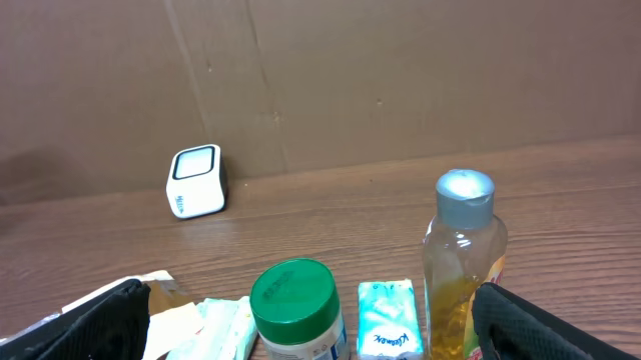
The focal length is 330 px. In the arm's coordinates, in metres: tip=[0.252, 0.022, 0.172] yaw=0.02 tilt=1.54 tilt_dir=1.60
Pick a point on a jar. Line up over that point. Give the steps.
Jar: at (294, 301)
Where the gripper would land: below the image
Error right in the image ~ -0.035 m
Error up in the image ~ 0.099 m
Image right, in the arm's axes = (cos(yaw), sin(yaw)) = (cos(0.02), sin(0.02)) = (1.000, 0.020)
Image up, in the arm's axes = (-sin(yaw), cos(yaw)) = (-0.020, 1.000)
Move = error right * image right + error up * image up = -0.035 * (1.000, 0.020) + 0.099 * (-0.020, 1.000) = (-0.037, 0.098) m
New position = tip + move = (0.252, 0.022) + (-0.037, 0.098) = (0.215, 0.120) m
Distance to move = sqrt((-0.037)**2 + 0.098**2) = 0.105 m
Lined up already (within 0.02 m)? 0.105 >= 0.02, so no
